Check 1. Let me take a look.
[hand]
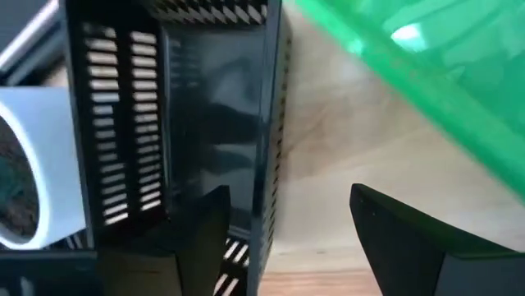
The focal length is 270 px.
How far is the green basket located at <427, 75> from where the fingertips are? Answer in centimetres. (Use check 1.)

Close to 7.6cm.

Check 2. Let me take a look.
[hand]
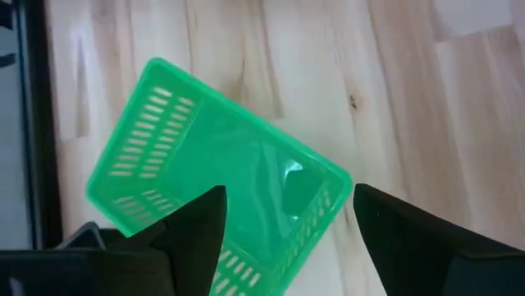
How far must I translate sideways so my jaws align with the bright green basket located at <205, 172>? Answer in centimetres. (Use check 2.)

My estimate is 6.0cm left.

